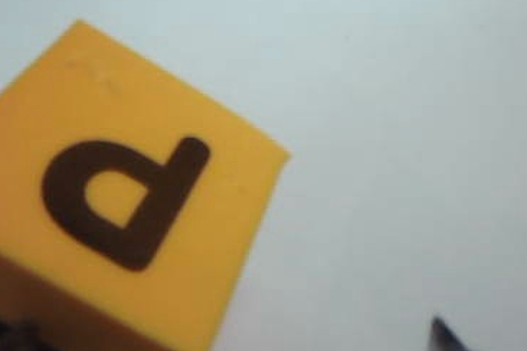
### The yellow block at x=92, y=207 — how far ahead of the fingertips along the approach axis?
around 21 mm

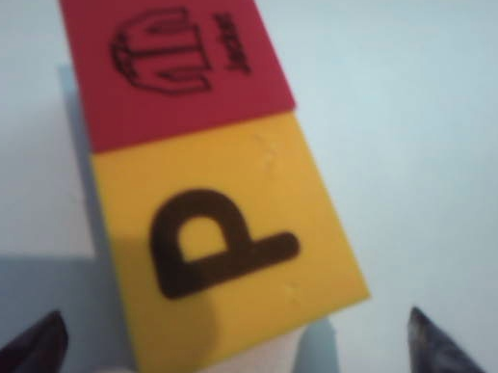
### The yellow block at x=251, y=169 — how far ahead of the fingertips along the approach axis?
around 26 mm

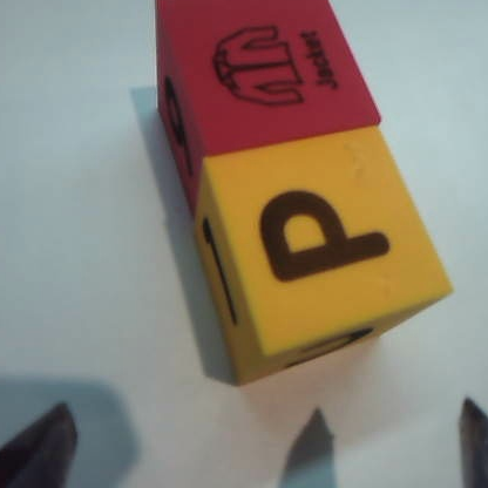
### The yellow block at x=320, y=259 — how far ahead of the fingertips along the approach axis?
around 42 mm

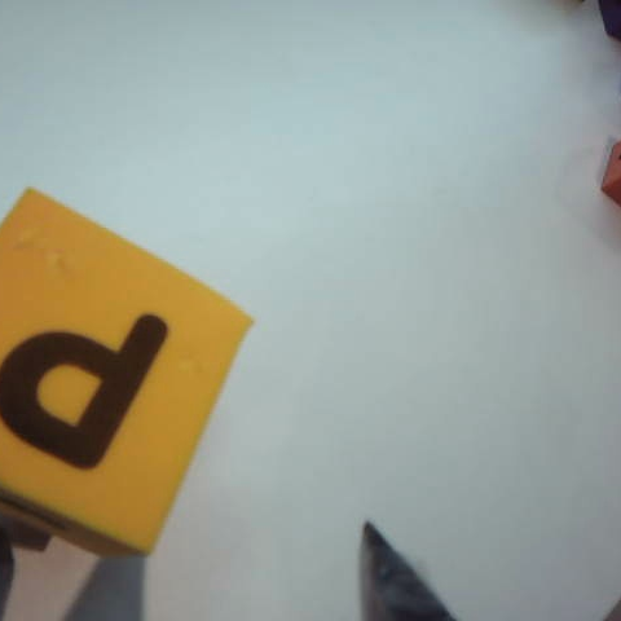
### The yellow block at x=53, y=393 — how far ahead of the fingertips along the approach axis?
around 15 mm

